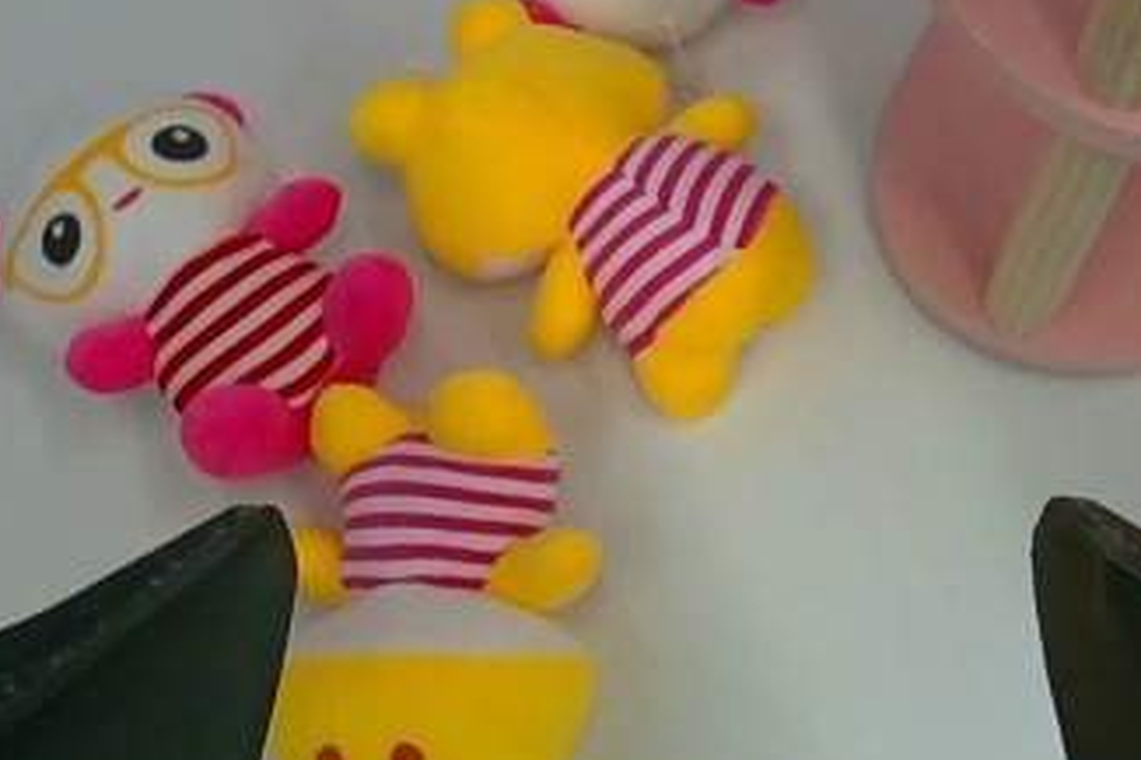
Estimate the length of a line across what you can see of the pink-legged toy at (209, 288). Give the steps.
Actual size ≈ 14.3 cm
Opposite edges: (66, 155), (320, 391)
Size in pixels = sqrt((320 - 66)^2 + (391 - 155)^2) = 347 px
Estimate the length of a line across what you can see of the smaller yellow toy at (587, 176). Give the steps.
Actual size ≈ 17.4 cm
Opposite edges: (455, 54), (755, 332)
Size in pixels = sqrt((755 - 455)^2 + (332 - 54)^2) = 409 px
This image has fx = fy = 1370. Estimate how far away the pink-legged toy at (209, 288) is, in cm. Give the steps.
Distance = focal length * actual size / size in pixels = 1370 * 14.3 / 347 = 56.5 cm
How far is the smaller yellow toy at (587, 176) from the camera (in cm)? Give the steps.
Distance = focal length * actual size / size in pixels = 1370 * 17.4 / 409 = 58.3 cm
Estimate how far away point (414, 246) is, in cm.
62.4
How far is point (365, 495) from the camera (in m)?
0.522
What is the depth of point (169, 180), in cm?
55.4
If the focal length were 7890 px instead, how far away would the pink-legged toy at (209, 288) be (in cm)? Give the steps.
Distance = focal length * actual size / size in pixels = 7890 * 14.3 / 347 = 325.1 cm
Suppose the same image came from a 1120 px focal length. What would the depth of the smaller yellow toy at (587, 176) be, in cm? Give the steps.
Distance = focal length * actual size / size in pixels = 1120 * 17.4 / 409 = 47.6 cm
